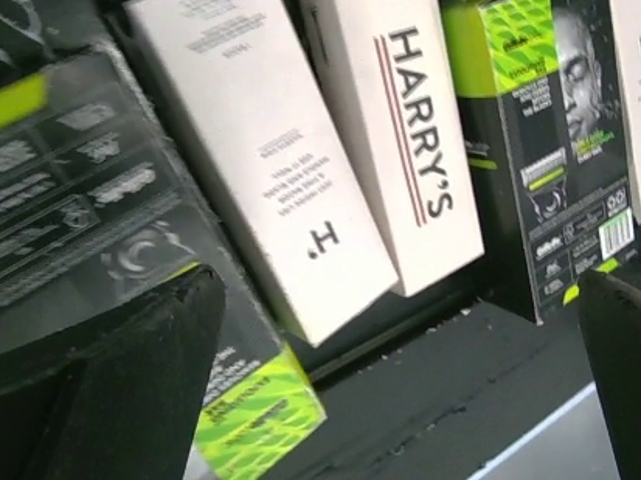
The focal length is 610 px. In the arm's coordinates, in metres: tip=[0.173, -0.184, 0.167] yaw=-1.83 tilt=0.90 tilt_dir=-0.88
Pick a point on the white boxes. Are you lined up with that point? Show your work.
White boxes: at (263, 135)
Where the gripper would land if lowered vertically: (222, 204)
Gap right in the image ≈ 0.015 m
Gap up in the image ≈ 0.028 m
Image right, in the arm's axes = (cos(yaw), sin(yaw)) = (cos(-1.83), sin(-1.83)) = (-0.256, -0.967)
Image up, in the arm's axes = (-sin(yaw), cos(yaw)) = (0.967, -0.256)
Move = gap right · image right + gap up · image up = 0.015 · (-0.256, -0.967) + 0.028 · (0.967, -0.256) = (0.023, -0.022) m
Goal = tip + move = (0.173, -0.184) + (0.023, -0.022) = (0.196, -0.206) m
Length of the move = √(0.023² + (-0.022)²) = 0.032 m
Lined up (within 0.02 m)? 0.032 ≥ 0.02, so no
